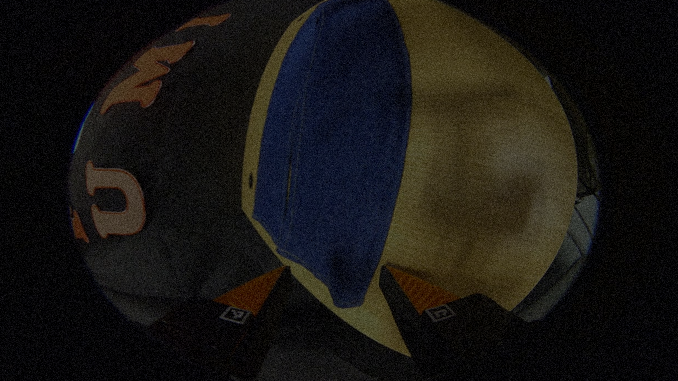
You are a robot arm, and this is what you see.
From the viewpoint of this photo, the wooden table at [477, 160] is 93 mm away.
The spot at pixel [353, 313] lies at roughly 194 mm from the camera.
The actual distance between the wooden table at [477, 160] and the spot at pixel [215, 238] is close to 774 mm.
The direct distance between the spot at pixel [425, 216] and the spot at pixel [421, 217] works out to 4 mm.
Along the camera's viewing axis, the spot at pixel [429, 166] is 122 mm out.
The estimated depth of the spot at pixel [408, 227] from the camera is 137 mm.
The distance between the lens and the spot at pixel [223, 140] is 523 mm.
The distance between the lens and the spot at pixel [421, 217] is 128 mm.
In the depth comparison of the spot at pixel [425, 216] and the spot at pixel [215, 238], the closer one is the spot at pixel [425, 216].
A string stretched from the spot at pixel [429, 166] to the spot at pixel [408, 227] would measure 59 mm.
